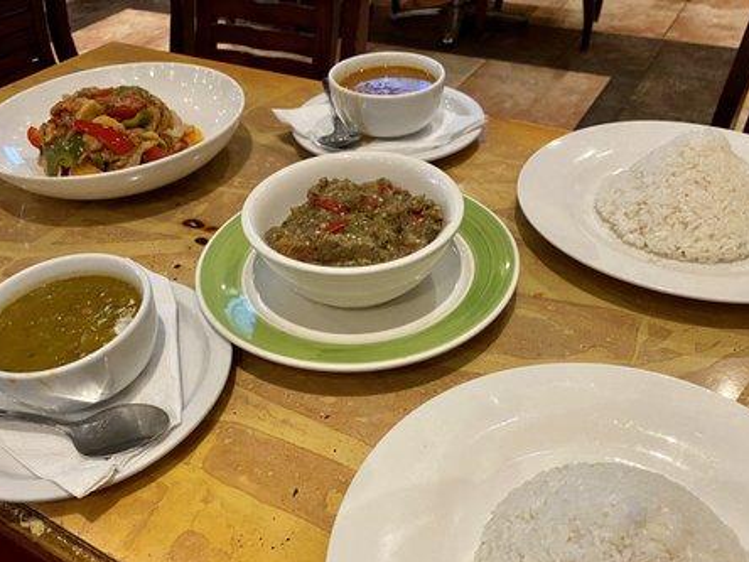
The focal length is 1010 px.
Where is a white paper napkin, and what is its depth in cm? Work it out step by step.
Pixel: (58, 446)
Edge pixels: (4, 449), (177, 362)
Size in pixels = √((177 - 4)² + (449 - 362)²) = 194 px
Physical size ≈ 11.3 cm
Depth = focal length × physical size / size in pixels = 1010 × 11.3 / 194 = 58.8 cm
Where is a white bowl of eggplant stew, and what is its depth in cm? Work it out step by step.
Pixel: (353, 225)
Edge pixels: (245, 233), (461, 216)
Size in pixels = √((461 - 245)² + (233 - 216)²) = 217 px
Physical size ≈ 14.4 cm
Depth = focal length × physical size / size in pixels = 1010 × 14.4 / 217 = 67.0 cm
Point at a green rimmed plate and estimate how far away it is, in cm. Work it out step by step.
Pixel: (358, 329)
Edge pixels: (206, 316), (513, 289)
Size in pixels = √((513 - 206)² + (316 - 289)²) = 308 px
Physical size ≈ 20.2 cm
Depth = focal length × physical size / size in pixels = 1010 × 20.2 / 308 = 66.2 cm
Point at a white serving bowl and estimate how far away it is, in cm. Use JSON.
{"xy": [161, 80], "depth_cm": 95.8}
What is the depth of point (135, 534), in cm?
55.1
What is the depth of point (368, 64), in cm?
89.8
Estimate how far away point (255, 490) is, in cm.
56.9
